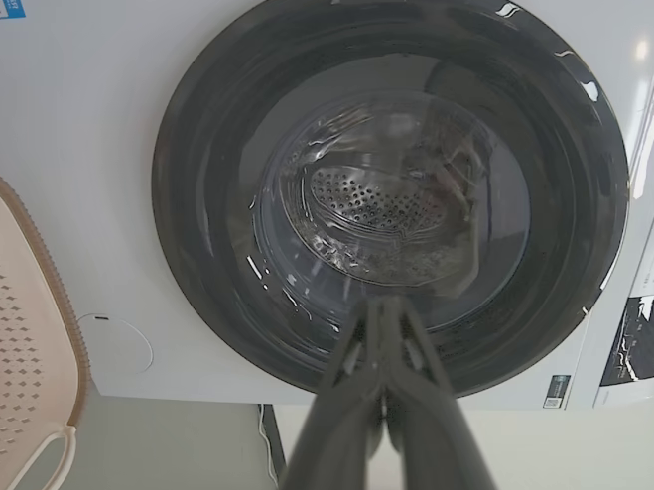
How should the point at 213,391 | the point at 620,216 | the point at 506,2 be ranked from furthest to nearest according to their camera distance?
the point at 213,391, the point at 620,216, the point at 506,2

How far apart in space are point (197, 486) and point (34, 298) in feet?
2.81

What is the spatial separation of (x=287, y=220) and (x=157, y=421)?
2.158 feet

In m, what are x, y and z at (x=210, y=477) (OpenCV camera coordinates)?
(-0.300, 0.601, 1.265)

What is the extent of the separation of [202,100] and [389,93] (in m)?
0.19

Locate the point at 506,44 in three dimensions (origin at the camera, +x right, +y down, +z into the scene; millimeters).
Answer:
(164, -185, 441)

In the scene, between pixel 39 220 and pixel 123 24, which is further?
pixel 39 220

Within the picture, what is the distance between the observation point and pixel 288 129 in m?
0.54

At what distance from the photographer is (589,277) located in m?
0.55

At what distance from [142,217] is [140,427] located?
55.1 centimetres

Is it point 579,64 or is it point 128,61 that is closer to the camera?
point 579,64

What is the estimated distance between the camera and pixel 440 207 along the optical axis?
1.948ft

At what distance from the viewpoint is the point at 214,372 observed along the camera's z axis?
74.3 cm

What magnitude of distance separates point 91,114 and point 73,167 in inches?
2.91

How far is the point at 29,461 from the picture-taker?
51.7 centimetres

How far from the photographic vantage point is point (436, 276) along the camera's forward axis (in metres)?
0.63

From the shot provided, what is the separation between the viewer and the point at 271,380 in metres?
0.73

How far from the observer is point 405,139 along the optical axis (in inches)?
22.00

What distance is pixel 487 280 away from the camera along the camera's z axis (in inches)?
23.90

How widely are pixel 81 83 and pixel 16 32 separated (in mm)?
78

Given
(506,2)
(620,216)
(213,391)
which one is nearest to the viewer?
(506,2)

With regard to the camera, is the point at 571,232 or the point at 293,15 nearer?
the point at 293,15

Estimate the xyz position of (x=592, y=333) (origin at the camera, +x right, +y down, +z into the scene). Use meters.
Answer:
(0.375, 0.125, 0.645)
